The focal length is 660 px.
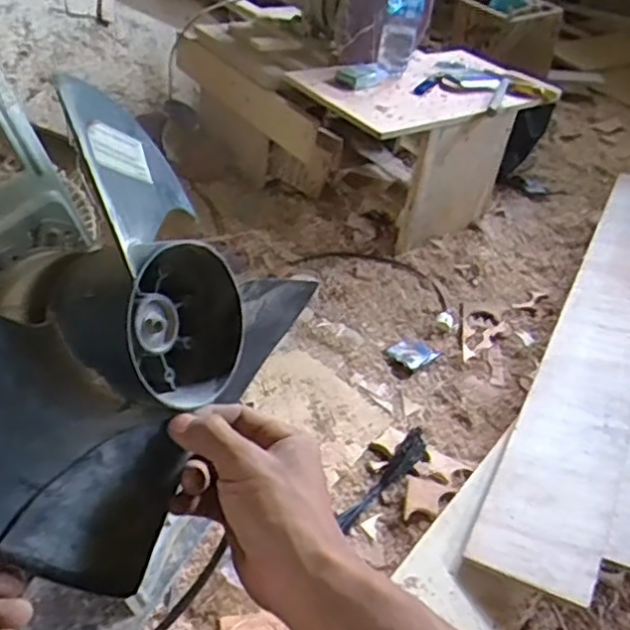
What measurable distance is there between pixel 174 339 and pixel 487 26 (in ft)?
6.702

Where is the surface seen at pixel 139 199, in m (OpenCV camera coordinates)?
(-0.119, -0.078, 0.446)

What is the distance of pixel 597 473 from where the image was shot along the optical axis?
0.987 m

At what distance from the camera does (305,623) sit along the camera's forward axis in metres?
0.323

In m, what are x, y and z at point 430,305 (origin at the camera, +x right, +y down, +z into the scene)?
(0.245, -0.020, 1.397)

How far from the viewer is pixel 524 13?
2048mm

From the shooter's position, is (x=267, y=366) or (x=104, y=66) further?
(x=104, y=66)

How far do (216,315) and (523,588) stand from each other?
2.193ft

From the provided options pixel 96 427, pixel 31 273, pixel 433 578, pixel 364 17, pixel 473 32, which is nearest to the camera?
pixel 96 427

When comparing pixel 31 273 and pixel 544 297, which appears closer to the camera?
pixel 31 273

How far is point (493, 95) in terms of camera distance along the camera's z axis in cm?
147.1

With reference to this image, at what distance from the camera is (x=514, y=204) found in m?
1.784

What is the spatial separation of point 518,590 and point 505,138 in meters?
1.047

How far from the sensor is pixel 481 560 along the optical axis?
88.5 centimetres

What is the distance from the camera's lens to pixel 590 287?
4.543ft

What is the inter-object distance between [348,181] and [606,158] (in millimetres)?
875

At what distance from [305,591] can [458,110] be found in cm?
125.8

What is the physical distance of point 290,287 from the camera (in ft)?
1.593

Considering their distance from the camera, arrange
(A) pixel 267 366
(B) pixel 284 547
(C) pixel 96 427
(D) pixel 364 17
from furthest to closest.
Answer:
(D) pixel 364 17, (A) pixel 267 366, (C) pixel 96 427, (B) pixel 284 547

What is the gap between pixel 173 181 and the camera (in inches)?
20.30

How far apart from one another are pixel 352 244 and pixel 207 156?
20.89 inches

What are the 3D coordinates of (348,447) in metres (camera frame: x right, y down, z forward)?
(0.054, 0.215, 1.068)

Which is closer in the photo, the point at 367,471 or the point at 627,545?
the point at 627,545
